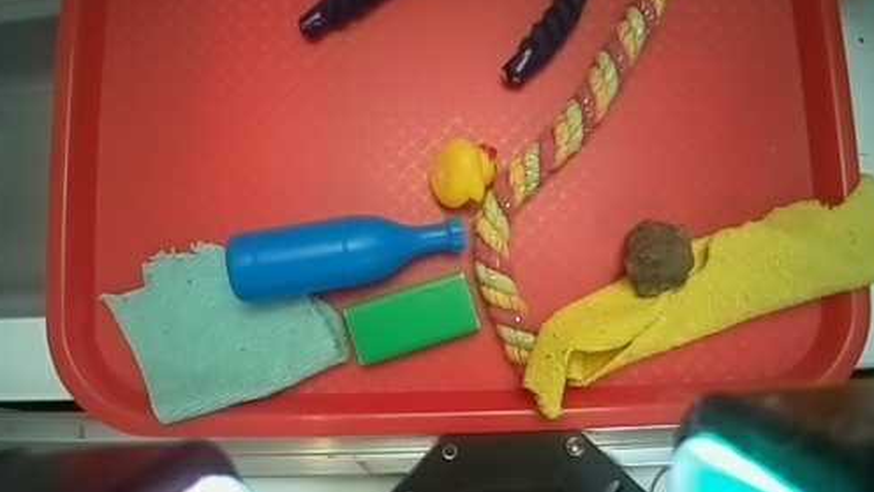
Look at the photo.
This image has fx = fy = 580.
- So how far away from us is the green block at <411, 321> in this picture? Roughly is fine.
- About 0.28m.
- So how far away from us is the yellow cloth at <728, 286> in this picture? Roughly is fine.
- About 0.29m.
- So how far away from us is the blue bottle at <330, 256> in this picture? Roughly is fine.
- About 0.27m.
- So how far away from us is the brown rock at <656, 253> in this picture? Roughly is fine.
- About 0.28m.
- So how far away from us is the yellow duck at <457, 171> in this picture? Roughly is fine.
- About 0.28m.
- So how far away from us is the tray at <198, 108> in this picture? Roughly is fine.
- About 0.30m.
